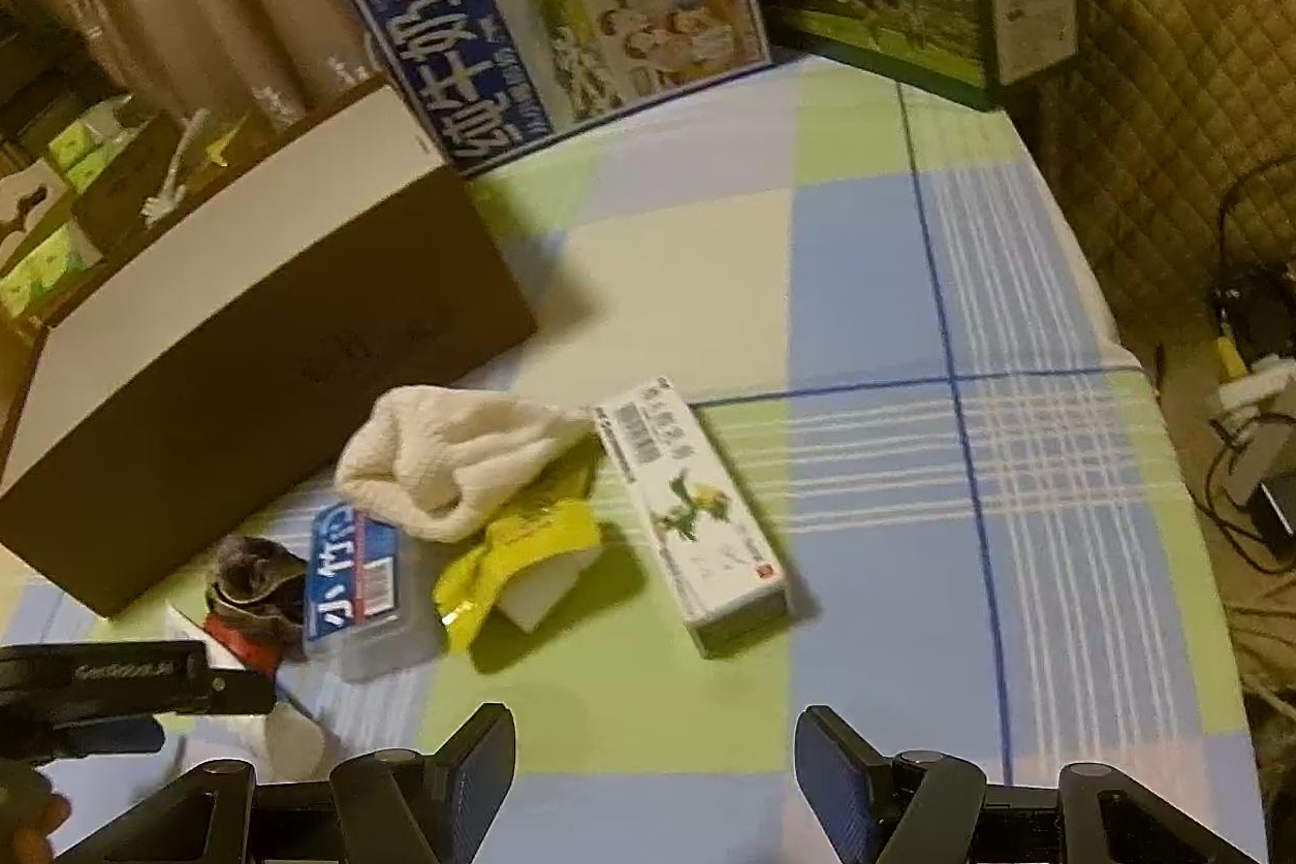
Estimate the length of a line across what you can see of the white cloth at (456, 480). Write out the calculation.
Actual size ≈ 6.5 cm
Endpoints: (442, 542), (477, 391)
Size in pixels = sqrt((477 - 442)^2 + (542 - 391)^2) = 155 px
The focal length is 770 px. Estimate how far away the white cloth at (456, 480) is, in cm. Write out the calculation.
Depth = focal length * actual size / size in pixels = 770 * 6.5 / 155 = 32.3 cm
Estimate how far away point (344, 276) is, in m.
0.342
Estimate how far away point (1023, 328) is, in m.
0.326
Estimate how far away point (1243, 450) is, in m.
0.529
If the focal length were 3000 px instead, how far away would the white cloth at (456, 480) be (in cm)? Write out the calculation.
Depth = focal length * actual size / size in pixels = 3000 * 6.5 / 155 = 125.8 cm
